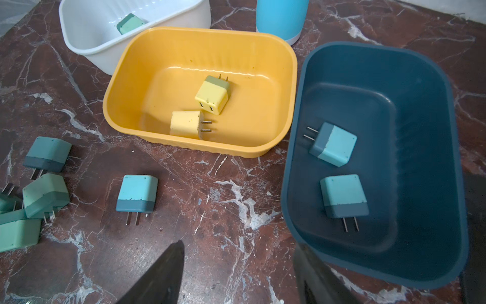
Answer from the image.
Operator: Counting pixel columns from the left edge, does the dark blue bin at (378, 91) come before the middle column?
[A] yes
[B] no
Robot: [B]
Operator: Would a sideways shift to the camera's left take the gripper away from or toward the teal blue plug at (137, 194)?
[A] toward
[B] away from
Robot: [A]
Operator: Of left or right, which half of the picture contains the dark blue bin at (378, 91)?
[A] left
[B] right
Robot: [B]
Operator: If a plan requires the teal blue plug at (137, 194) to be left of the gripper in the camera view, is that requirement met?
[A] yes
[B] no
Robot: [A]
